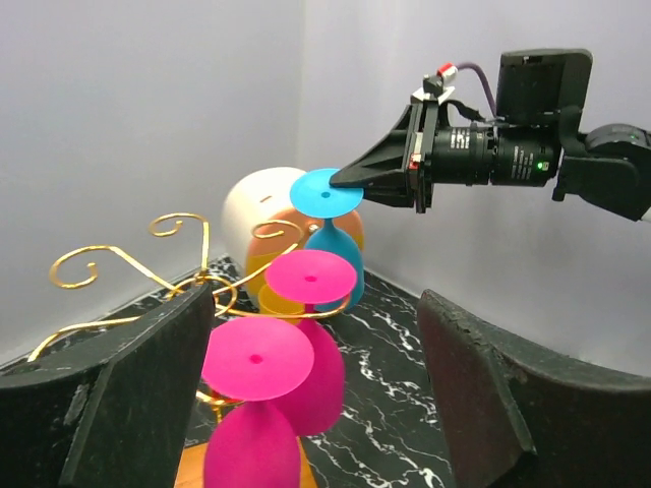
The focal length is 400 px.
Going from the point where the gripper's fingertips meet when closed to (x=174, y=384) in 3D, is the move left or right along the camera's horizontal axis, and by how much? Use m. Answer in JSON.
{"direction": "left", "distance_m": 0.039}

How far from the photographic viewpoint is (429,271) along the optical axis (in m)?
0.877

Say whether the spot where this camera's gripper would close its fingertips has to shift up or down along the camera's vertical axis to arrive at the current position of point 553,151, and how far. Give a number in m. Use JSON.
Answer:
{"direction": "up", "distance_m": 0.102}

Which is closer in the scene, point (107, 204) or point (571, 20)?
point (571, 20)

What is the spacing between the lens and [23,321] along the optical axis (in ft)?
2.192

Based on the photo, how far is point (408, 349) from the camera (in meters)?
0.734

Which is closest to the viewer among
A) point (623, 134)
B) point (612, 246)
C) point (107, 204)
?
point (623, 134)

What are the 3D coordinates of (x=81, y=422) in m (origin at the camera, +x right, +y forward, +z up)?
(-0.041, 0.069, -0.031)

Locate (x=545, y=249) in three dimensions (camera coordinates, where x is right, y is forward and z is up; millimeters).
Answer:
(398, 691, -5)

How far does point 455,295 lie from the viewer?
85.4 cm

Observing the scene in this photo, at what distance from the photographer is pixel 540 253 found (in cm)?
69.9

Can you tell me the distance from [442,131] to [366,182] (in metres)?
0.088

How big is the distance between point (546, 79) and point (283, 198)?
42.5 centimetres

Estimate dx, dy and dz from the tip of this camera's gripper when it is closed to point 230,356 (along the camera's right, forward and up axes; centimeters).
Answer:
(-5.5, 10.9, -5.2)

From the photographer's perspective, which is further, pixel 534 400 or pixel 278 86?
pixel 278 86

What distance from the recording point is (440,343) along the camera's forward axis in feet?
0.392

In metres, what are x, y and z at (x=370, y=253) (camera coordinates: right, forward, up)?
(0.128, 0.972, -0.017)

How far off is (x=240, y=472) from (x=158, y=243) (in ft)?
2.039

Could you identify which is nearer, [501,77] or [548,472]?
[548,472]

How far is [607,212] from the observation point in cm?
60.6

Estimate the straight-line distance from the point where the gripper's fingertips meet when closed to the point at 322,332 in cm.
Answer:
23.4

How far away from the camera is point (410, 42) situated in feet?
2.301

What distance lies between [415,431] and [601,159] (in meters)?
0.456

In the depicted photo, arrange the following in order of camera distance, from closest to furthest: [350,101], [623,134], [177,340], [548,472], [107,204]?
[548,472]
[177,340]
[623,134]
[107,204]
[350,101]

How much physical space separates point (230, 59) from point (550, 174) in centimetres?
64.7

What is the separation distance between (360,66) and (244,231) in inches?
16.30

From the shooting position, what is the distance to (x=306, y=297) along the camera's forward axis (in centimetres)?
30.9
